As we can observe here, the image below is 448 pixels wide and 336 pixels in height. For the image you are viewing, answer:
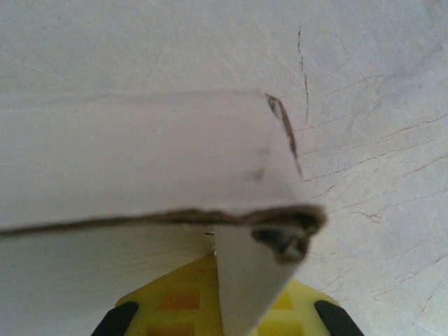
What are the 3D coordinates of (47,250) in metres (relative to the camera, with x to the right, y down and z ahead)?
(-0.070, 0.033, 0.110)

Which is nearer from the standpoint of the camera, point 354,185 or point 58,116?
point 58,116

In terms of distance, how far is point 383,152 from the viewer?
6.06 inches

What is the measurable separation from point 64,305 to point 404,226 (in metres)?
0.187

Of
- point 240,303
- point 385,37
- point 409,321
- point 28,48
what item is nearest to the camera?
point 240,303

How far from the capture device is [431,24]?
153mm

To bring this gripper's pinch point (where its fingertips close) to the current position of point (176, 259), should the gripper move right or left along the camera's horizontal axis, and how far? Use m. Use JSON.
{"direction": "left", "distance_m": 0.022}

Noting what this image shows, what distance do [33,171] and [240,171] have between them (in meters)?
0.078

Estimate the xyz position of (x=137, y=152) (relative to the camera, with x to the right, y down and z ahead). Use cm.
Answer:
(-3.2, -0.7, 10.7)

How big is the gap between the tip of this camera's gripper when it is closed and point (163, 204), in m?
0.033

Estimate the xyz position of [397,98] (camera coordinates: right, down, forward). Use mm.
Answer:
(99, -39, 152)

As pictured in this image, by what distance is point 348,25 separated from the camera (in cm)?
13.8

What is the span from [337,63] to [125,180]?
117mm

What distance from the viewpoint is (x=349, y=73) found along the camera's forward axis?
14.2cm

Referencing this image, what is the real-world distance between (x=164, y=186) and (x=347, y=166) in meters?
0.100

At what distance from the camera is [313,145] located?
0.461 feet

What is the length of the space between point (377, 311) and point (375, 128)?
112mm

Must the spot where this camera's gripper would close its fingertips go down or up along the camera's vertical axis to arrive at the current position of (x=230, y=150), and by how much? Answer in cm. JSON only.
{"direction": "up", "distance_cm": 4.3}

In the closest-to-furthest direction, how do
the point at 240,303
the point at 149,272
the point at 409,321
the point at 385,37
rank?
1. the point at 240,303
2. the point at 149,272
3. the point at 385,37
4. the point at 409,321

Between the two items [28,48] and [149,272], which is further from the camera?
[149,272]

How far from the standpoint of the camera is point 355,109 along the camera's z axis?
145 millimetres

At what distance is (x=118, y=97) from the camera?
0.112 metres

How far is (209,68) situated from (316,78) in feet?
0.181

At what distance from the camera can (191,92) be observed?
0.393 ft

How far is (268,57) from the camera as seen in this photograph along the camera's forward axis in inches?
5.04

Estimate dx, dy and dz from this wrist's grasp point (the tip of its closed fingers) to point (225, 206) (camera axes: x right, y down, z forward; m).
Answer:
(0.000, -0.020, 0.014)

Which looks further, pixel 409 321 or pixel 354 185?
pixel 409 321
